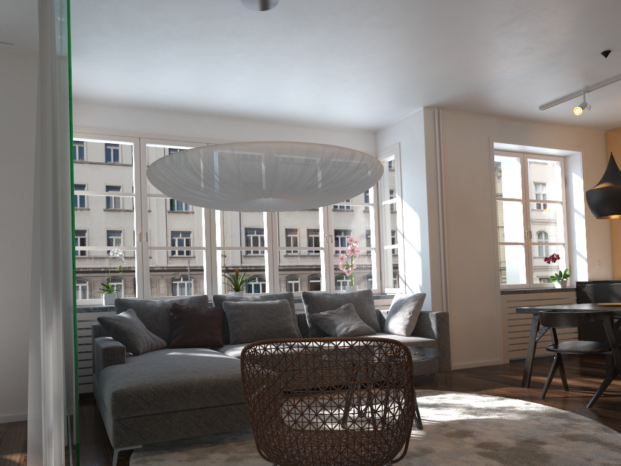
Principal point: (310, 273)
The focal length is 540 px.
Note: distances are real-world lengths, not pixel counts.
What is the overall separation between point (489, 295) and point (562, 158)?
2309 millimetres

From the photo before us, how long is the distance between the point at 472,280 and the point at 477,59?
2316 mm

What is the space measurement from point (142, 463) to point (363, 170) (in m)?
1.99

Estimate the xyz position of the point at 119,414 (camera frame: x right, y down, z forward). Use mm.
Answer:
(-1002, 737, 2809)

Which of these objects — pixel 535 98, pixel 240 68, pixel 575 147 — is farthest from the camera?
pixel 575 147

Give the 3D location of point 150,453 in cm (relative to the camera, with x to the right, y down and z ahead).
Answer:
(-90, 101, 302)

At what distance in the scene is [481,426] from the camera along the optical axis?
3.32 m

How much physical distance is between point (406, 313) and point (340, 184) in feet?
7.66

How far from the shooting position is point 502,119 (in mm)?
6128

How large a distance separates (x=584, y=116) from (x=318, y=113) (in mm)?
3114

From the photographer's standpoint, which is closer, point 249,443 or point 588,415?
point 249,443

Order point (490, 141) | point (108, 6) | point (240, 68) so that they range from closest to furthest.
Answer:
point (108, 6)
point (240, 68)
point (490, 141)

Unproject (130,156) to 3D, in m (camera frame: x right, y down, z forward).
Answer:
(-19.57, -12.74, 58.38)

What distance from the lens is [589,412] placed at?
3640 millimetres

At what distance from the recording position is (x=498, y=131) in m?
6.10

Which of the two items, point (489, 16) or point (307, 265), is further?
point (307, 265)

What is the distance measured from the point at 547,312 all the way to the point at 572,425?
97cm

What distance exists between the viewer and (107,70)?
176 inches

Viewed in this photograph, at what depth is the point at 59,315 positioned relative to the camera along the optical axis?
8.63 ft

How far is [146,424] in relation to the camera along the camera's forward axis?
288 cm

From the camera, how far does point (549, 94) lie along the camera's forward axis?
5.42m

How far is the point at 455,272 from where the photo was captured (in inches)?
227
